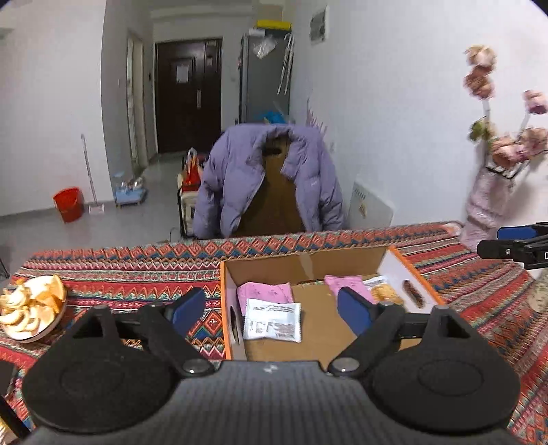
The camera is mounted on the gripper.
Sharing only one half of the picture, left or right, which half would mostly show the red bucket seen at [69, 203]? left
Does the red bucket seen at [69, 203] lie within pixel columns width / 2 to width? no
